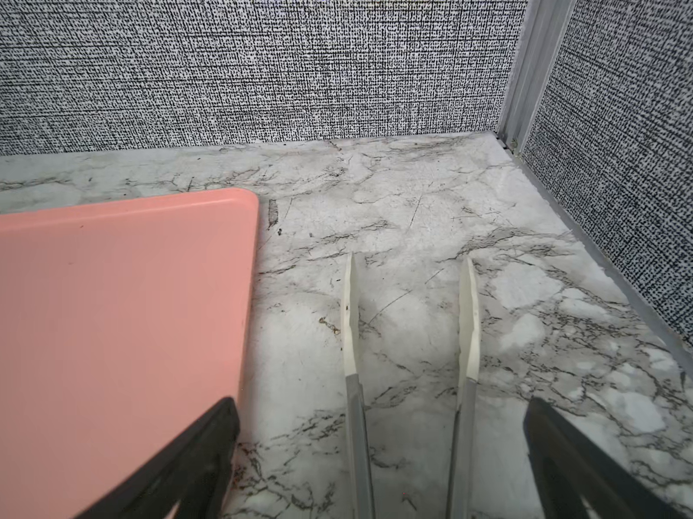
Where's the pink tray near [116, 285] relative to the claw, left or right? Left
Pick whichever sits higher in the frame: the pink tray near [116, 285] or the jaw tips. The pink tray near [116, 285]
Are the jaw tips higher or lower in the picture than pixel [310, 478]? Higher
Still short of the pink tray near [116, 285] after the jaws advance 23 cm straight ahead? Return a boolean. False
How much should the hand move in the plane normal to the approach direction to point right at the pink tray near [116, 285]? Left 20.4 cm and down 3.7 cm
